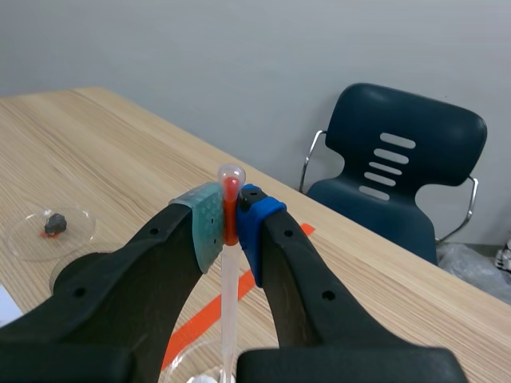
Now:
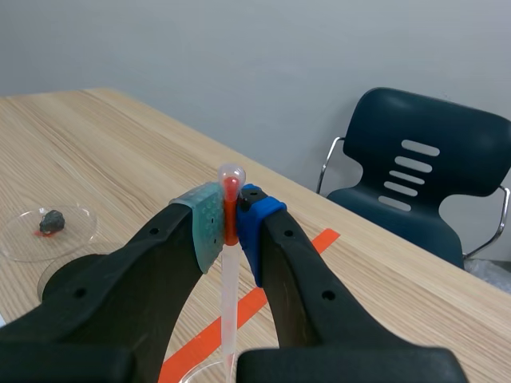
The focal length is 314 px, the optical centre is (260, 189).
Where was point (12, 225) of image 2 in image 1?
[19, 228]
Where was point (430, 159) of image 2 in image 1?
[407, 152]
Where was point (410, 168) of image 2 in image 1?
[389, 160]
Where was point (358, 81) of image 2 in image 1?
[340, 76]
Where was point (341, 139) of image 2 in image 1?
[323, 132]
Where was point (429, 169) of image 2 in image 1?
[406, 161]
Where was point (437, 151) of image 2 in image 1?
[414, 143]
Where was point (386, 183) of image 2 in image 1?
[366, 174]
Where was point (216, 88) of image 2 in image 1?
[202, 83]
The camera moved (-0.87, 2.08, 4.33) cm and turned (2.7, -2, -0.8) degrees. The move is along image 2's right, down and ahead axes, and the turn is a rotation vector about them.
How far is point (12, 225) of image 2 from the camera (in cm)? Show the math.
Match in image 1: (19, 228)
Lens distortion: too large to triangulate
Depth: about 33.1 cm
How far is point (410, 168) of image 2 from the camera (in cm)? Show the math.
Match in image 1: (389, 160)
Lens distortion: small
Corrected for the turn = (389, 160) rotated by (-2.7, 2, 0.8) degrees = (402, 176)
Parallax in x = 402 - 410 = -8 px, too small to triangulate
Depth: about 94.1 cm
